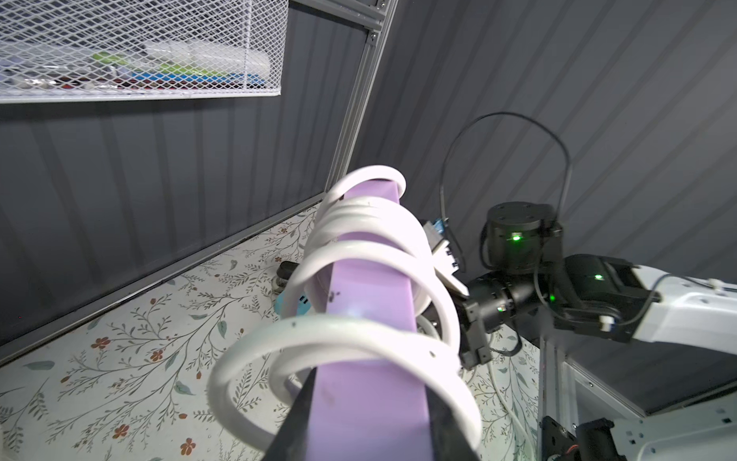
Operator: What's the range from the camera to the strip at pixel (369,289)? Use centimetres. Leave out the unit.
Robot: 9.7
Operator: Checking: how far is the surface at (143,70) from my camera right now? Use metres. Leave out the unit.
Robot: 0.247
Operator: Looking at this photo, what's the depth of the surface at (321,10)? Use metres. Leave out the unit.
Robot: 0.486
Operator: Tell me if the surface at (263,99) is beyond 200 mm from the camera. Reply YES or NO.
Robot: YES
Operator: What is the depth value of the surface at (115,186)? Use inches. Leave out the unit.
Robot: 14.5
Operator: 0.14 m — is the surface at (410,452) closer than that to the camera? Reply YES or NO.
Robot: YES
